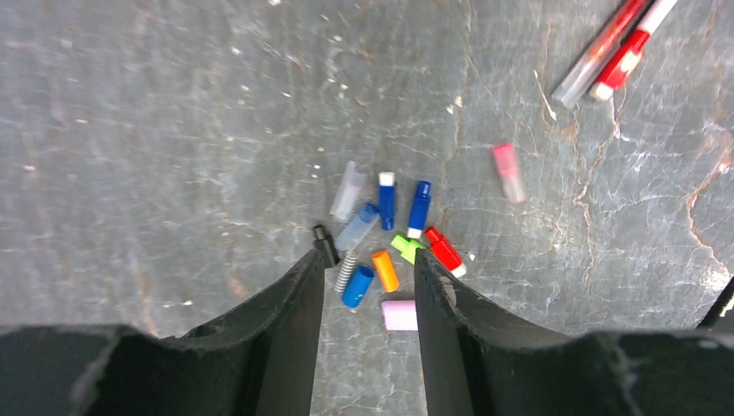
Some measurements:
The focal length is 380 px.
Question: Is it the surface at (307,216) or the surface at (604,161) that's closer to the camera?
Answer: surface at (604,161)

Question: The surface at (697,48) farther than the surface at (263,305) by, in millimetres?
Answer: 123

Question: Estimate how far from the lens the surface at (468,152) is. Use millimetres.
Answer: 254

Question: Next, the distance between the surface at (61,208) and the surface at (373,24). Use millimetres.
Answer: 325

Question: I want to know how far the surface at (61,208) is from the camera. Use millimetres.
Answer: 339

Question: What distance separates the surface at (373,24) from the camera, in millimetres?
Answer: 244

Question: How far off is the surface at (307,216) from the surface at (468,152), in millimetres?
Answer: 130

